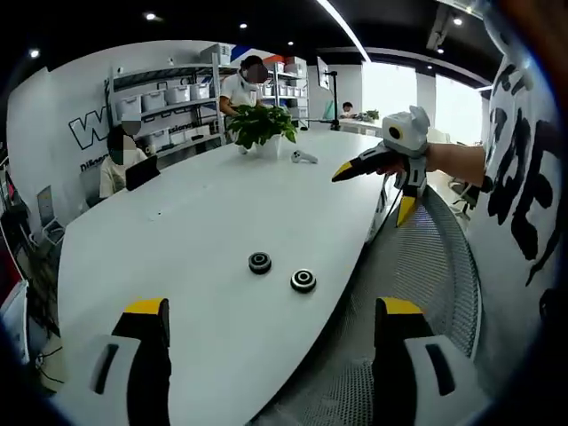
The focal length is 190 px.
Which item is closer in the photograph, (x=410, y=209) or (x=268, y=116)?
(x=410, y=209)

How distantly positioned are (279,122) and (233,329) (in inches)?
34.38

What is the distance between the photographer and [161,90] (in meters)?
1.492

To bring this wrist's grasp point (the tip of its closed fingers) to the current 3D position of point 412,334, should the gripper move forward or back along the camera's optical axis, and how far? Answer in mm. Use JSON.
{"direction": "back", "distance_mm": 57}

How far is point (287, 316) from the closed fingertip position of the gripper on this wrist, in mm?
179

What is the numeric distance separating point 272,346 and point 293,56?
534.1cm

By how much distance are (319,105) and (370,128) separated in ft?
8.418

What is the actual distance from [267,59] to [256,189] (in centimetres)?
429.6

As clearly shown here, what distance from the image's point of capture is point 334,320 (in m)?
0.268

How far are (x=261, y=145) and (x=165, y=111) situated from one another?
1872mm

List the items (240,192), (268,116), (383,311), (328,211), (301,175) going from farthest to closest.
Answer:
(268,116), (301,175), (240,192), (328,211), (383,311)

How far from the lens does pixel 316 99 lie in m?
4.537

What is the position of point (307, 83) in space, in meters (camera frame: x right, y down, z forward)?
(0.684, -3.325, 3.860)

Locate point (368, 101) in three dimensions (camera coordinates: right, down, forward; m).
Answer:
(2.389, -3.088, 3.990)

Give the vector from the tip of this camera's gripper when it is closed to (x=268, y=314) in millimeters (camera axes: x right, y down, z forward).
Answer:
(-22, 98, 153)

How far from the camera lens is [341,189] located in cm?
61.5

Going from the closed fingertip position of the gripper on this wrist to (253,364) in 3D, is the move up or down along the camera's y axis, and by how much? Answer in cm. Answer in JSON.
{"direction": "down", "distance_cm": 14.7}

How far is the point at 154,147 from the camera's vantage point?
1843 millimetres

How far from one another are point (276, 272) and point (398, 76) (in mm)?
5642

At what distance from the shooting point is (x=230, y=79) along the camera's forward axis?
1410 millimetres

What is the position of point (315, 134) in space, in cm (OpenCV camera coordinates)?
(31.4, -72.7, 155.0)

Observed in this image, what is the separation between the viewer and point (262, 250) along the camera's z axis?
0.392 m

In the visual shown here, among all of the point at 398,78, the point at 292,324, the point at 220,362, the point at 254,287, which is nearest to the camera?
the point at 220,362

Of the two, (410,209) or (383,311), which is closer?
(383,311)

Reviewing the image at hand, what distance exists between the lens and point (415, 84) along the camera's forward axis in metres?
2.996

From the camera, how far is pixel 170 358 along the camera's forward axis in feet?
0.622

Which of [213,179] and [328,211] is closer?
[328,211]
